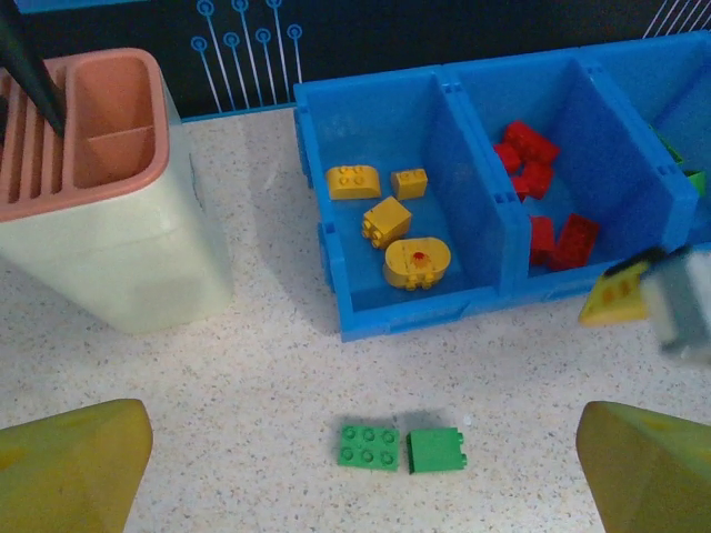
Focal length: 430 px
Q1. Estimate the true distance between the blue plastic tray at [422, 317] and the spot at pixel [226, 318]. [millimetres] Roughly is fine. Don't use digits.
A1. one hundred ninety-one millimetres

Q2. Which sits closer to the camera, the spot at pixel [146, 251] or the blue plastic tray at [422, 317], in this frame?
A2. the spot at pixel [146, 251]

Q3. Pick the farther one: the spot at pixel [114, 238] or the spot at pixel [408, 204].
A3. the spot at pixel [408, 204]

Q4. From the camera's point of view, which is nearer: the spot at pixel [584, 298] or the spot at pixel [63, 237]?
A4. the spot at pixel [63, 237]

Q5. Estimate, in the real 3D scene, the distance from the spot at pixel [584, 298] to the spot at pixel [408, 204]. [millimetres] Roughly is fine. Don't use digits.
A5. two hundred seven millimetres

Q6. Checking: how far is the spot at pixel [226, 318] from my camera right now? [millimetres] Roughly is fine. Don't use digits.
A6. four hundred twenty-three millimetres

